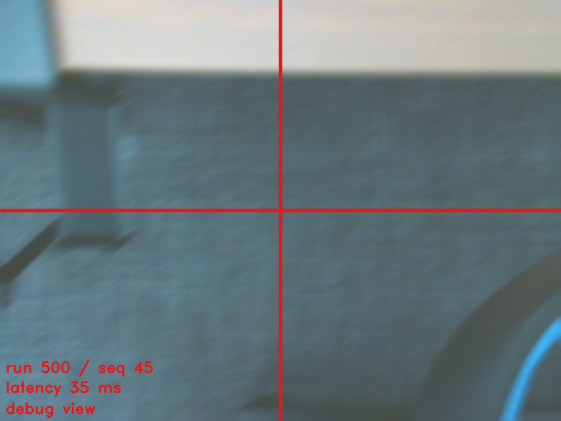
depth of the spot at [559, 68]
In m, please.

around 0.261m

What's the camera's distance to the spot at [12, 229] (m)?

around 1.016m

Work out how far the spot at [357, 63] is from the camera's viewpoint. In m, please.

around 0.260m

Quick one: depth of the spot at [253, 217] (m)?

around 0.940m

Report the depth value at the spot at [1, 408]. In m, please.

around 1.014m

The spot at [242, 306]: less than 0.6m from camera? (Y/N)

N

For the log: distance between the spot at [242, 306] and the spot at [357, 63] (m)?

around 0.731m

